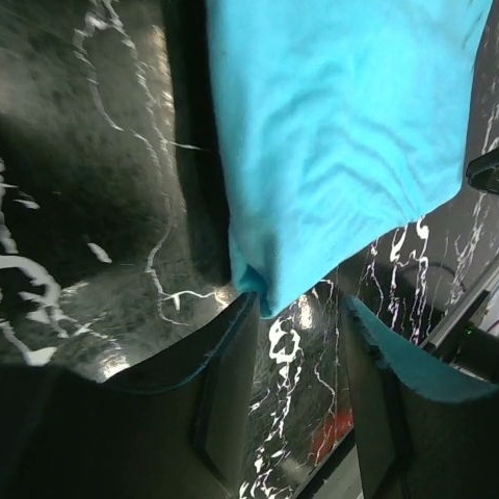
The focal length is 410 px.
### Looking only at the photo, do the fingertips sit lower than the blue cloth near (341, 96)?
yes

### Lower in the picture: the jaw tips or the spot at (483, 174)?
the jaw tips

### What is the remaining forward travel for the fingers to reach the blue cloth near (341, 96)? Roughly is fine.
3 inches

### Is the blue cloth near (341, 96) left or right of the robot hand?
right

